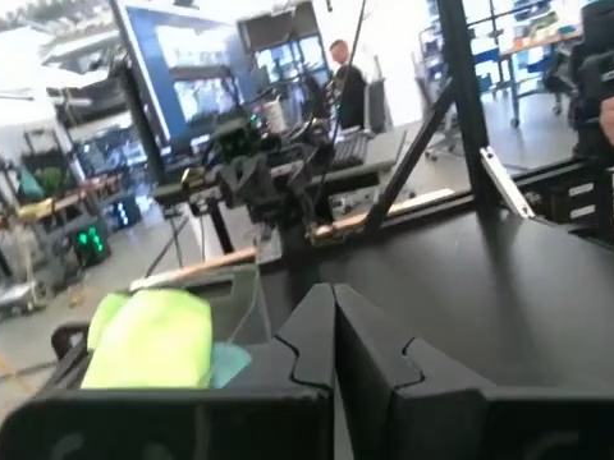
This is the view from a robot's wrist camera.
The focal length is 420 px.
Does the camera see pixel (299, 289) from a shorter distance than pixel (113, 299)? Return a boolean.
False
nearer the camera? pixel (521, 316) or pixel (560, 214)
Pixel (521, 316).
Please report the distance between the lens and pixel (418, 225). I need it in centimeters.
Around 78 cm.
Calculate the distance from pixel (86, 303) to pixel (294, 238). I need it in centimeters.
Around 386 cm.
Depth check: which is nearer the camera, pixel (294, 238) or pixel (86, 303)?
Pixel (294, 238).
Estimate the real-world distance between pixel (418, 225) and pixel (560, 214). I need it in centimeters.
Around 28 cm.
